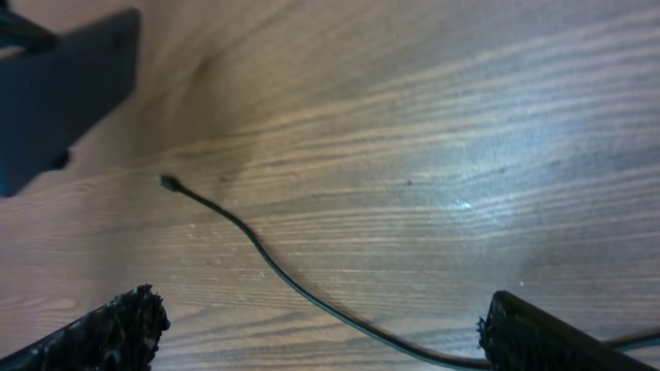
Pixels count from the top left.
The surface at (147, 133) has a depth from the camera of 14.9 inches.
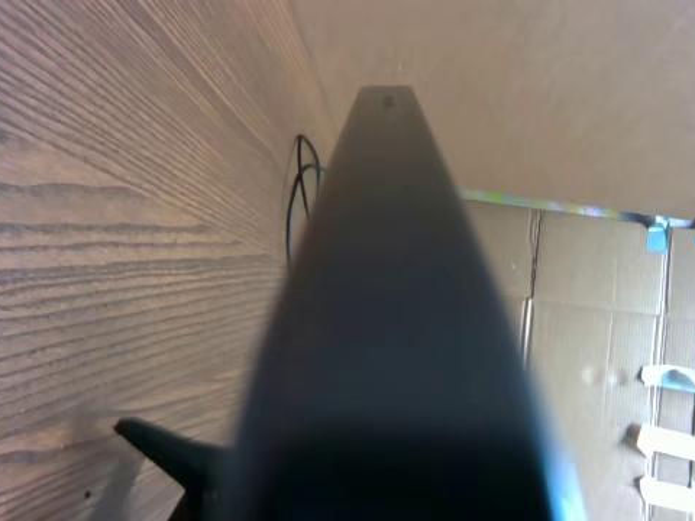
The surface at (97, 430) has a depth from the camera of 10.3 inches.
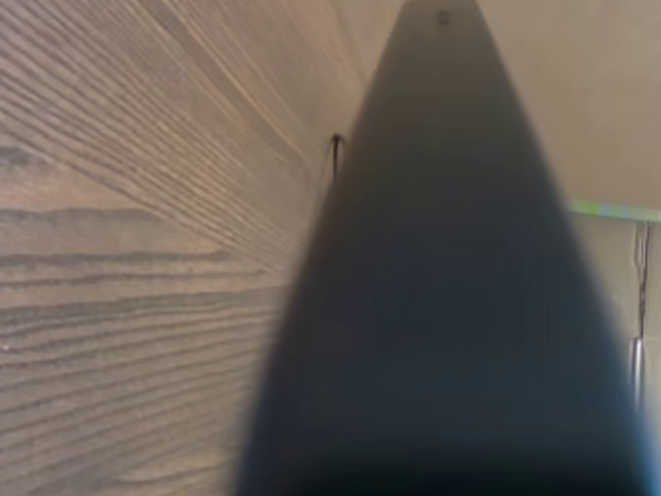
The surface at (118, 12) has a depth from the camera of 10.7 inches.
